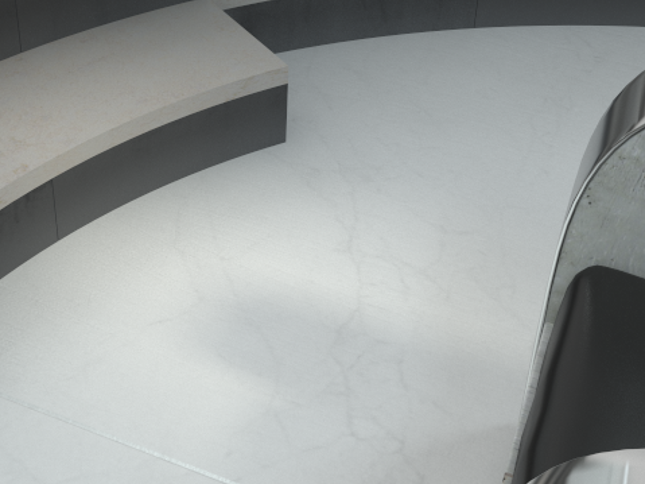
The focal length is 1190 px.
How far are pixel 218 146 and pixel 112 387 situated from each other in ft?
2.13

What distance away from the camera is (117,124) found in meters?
2.10

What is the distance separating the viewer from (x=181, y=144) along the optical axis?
2241mm

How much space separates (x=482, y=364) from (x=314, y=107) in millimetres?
824

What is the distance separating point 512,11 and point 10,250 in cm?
140

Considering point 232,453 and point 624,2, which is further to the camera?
point 624,2

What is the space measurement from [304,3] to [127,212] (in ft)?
2.46

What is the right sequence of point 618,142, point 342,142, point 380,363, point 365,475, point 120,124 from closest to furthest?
point 618,142 < point 365,475 < point 380,363 < point 120,124 < point 342,142

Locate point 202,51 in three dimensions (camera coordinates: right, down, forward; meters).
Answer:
(-0.24, -0.37, 2.34)

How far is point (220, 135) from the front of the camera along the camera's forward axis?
2.29 meters

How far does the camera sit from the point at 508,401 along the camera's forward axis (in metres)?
1.85

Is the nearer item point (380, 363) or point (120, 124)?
point (380, 363)

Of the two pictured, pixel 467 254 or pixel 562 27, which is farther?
pixel 562 27

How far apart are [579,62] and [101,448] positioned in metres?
1.52

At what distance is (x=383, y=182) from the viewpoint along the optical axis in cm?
231

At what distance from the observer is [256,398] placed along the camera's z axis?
182cm

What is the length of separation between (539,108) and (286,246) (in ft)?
2.40

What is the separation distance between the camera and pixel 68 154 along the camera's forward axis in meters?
2.04

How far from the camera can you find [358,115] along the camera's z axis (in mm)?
2505

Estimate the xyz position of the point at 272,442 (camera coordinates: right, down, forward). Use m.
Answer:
(-0.07, 0.29, 1.75)

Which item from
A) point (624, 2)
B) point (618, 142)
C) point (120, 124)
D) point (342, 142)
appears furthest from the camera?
point (624, 2)

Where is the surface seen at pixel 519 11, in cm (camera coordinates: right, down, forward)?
(46, -54, 284)

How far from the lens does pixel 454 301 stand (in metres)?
2.03
